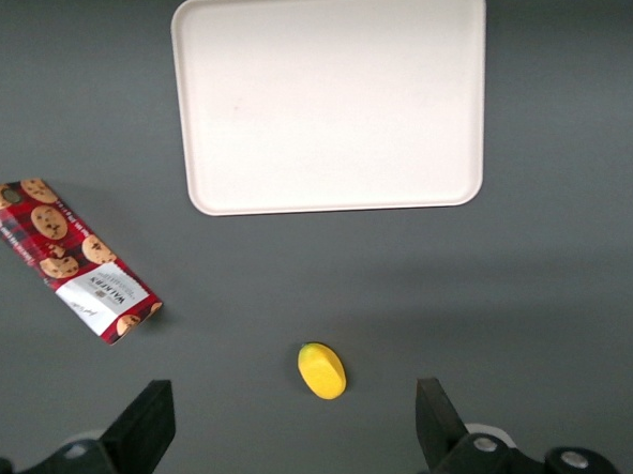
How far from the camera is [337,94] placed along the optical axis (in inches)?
20.67

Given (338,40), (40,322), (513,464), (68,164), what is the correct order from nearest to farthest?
1. (513,464)
2. (338,40)
3. (68,164)
4. (40,322)

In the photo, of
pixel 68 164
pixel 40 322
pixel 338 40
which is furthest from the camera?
pixel 40 322

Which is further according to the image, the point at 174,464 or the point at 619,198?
the point at 174,464

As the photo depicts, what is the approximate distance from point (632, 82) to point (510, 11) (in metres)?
0.171

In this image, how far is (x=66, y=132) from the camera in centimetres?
56.1

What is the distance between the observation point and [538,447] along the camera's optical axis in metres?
0.584

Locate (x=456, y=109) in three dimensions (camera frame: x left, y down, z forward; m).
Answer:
(-0.175, -0.158, 0.517)

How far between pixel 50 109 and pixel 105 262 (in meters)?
0.215

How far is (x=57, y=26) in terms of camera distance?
0.538 meters

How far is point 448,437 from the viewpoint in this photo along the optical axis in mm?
110

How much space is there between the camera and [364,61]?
20.31 inches

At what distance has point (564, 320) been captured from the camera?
0.551 meters

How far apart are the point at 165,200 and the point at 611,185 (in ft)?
1.899

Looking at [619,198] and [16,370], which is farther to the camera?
[16,370]

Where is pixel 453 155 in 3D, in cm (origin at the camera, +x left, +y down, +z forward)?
(-17.4, -10.3, 52.6)

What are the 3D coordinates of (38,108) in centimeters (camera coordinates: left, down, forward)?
(37.0, -17.1, 55.8)

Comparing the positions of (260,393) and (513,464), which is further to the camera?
(260,393)

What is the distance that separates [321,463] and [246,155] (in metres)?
0.465

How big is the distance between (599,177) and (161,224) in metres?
0.575

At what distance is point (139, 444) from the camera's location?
120 mm

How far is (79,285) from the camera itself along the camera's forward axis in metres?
0.513

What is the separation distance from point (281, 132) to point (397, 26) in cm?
19.1
